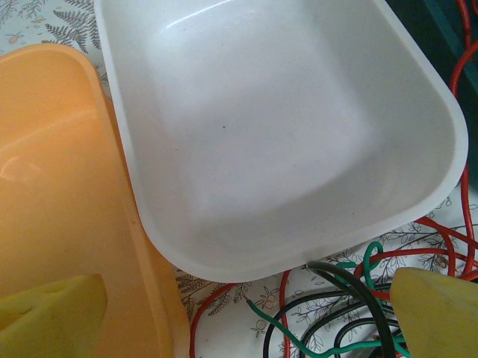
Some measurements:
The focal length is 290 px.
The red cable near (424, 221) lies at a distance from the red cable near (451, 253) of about 0.02 metres.
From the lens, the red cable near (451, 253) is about 0.16 metres away.
